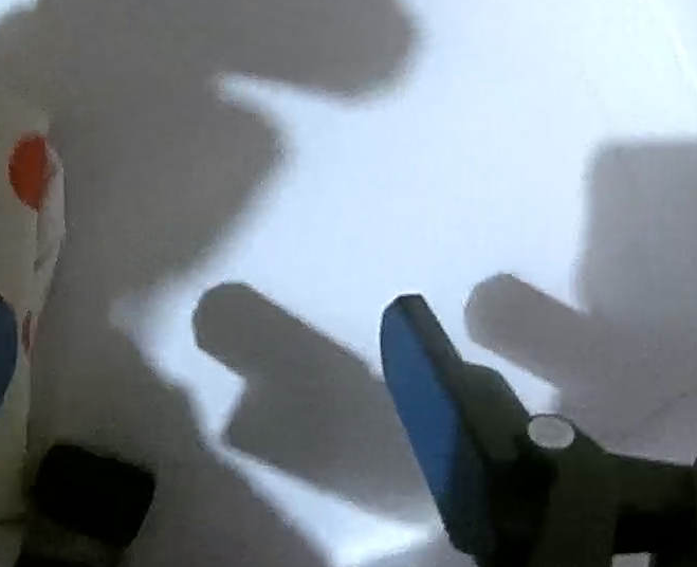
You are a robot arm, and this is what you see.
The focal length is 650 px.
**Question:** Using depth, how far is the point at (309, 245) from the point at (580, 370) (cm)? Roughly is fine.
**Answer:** 9 centimetres

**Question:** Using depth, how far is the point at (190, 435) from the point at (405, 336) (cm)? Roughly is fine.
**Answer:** 9 centimetres

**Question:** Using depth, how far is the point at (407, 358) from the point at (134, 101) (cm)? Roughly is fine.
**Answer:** 12 centimetres

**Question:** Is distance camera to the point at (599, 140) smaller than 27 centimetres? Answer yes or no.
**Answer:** yes

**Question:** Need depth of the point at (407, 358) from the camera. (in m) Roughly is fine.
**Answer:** 0.10 metres

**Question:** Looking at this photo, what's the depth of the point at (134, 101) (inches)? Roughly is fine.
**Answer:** 7 inches

